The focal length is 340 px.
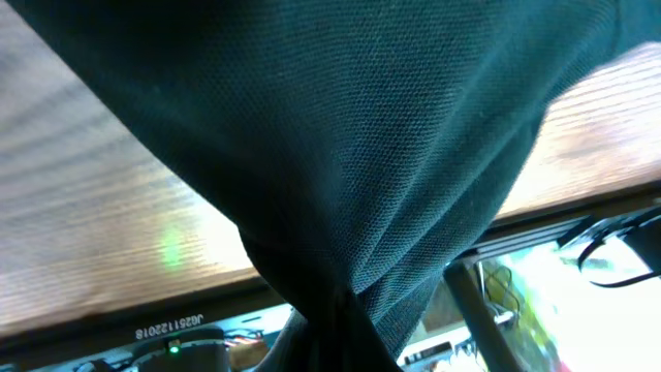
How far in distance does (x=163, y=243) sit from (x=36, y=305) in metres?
0.097

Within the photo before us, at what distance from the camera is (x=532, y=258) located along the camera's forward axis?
1315 millimetres

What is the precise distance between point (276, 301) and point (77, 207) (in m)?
0.150

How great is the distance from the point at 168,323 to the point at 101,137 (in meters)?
0.161

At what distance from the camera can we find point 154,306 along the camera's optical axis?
0.842 ft

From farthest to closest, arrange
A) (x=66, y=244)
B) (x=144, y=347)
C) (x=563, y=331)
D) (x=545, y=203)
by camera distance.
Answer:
(x=563, y=331), (x=545, y=203), (x=144, y=347), (x=66, y=244)

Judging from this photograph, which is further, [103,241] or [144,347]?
[144,347]

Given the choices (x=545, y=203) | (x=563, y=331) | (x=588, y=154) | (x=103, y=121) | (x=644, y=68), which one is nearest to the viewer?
(x=103, y=121)

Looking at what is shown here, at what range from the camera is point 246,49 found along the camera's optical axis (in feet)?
0.311

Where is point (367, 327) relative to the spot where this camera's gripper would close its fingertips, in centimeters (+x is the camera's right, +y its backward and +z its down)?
(0.8, 2.5, -0.4)

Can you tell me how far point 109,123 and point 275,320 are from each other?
0.217 meters

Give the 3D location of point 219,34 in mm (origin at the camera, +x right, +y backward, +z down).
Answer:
(-31, -92, -42)

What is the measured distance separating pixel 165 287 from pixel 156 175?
0.417 ft

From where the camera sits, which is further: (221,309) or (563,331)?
(563,331)

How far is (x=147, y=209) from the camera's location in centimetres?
16.6

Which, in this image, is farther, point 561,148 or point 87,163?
point 561,148

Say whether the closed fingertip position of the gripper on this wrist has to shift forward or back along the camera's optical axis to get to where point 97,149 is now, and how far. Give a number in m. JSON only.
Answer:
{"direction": "forward", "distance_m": 0.034}

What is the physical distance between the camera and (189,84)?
9.7 cm

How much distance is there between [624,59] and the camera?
18.0cm

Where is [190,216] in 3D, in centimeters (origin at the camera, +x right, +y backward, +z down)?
(-7.7, -18.1, 1.6)

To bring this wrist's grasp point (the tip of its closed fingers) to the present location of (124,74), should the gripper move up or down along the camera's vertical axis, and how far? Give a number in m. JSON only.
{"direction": "up", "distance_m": 0.066}

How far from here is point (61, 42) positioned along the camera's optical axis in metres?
0.091

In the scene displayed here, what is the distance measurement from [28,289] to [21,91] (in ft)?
0.488

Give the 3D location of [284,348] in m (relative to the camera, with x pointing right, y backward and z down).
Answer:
(-0.009, -0.061, 0.030)

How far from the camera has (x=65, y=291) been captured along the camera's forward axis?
206 mm

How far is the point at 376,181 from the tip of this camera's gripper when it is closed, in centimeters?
4.8

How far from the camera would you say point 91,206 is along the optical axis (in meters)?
0.154
